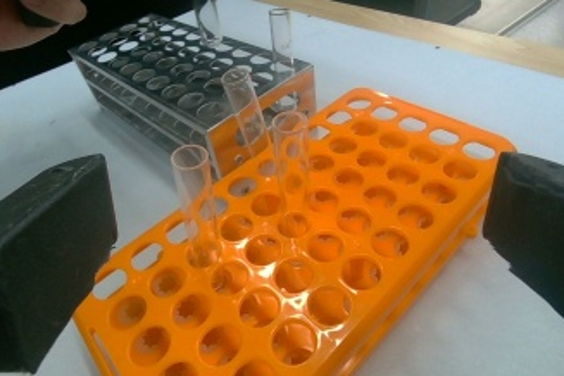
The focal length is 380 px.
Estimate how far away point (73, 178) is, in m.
0.073
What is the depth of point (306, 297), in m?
0.170
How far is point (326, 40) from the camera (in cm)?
47.1
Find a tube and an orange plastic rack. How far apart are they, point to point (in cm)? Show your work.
Tube: pixel (190, 156), depth ≈ 15.5 cm
Orange plastic rack: pixel (288, 311), depth ≈ 16.6 cm
Difference in the image plane ≈ 8.0 cm
Depth difference = 16.6 − 15.5 = 1.1 cm
Straight-line distance = √(difference in the image plane² + depth difference²) = √(8.0² + 1.1²) = 8.1 cm
